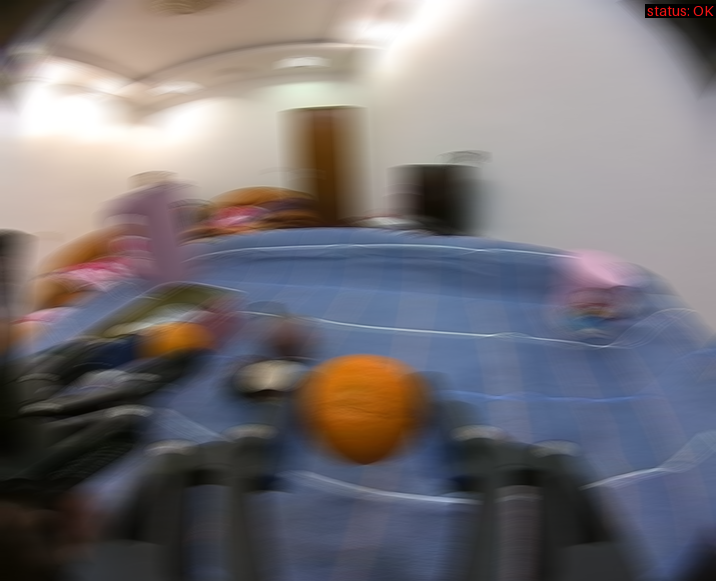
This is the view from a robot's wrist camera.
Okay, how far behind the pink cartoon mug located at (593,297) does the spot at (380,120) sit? 2455 mm.
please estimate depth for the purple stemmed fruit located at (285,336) 239 mm.
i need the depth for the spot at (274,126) 3442 mm.
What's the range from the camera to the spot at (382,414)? 90 mm.
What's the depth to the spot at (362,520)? 123 mm.
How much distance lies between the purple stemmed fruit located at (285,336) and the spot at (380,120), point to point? 3324 mm.
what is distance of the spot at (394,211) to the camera 2910 mm.
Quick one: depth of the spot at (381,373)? 100 mm.
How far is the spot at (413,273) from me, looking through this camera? 401 mm.
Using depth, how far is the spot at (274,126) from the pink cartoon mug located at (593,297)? 4563 mm.
